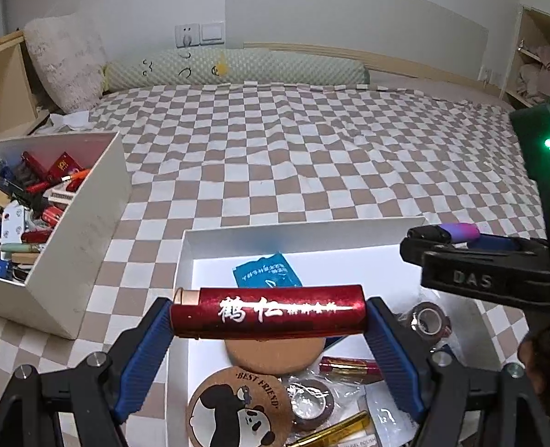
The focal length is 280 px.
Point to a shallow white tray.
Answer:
(306,229)

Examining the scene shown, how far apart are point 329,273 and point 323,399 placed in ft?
0.524

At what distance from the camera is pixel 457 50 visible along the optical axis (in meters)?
0.885

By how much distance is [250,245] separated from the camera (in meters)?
0.337

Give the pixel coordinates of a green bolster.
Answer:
[237,70]

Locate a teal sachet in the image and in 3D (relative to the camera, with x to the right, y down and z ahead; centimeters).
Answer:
[267,273], at (-0.9, 5.6, 31.2)

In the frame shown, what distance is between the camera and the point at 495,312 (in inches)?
11.34

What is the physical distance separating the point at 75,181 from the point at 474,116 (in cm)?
115.6

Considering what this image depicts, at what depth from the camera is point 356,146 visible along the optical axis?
0.545 metres

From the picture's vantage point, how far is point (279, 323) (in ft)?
0.342

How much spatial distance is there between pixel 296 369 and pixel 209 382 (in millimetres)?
81

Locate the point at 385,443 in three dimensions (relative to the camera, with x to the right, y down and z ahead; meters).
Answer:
(0.093, 0.181, 0.168)

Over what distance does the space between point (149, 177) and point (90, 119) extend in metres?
0.375

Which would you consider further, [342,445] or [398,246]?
[398,246]

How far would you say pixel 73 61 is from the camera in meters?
0.528

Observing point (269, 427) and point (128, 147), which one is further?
point (128, 147)

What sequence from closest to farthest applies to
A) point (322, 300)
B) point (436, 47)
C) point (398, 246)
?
point (322, 300)
point (398, 246)
point (436, 47)

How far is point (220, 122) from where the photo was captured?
0.610 m

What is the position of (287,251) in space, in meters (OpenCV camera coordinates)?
(0.016, 0.034, 0.350)

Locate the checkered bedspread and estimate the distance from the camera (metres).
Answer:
[315, 151], 0.520 metres

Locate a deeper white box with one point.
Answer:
(84,234)

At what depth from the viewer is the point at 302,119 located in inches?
24.62

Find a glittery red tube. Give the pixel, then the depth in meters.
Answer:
[269,313], 0.105 meters
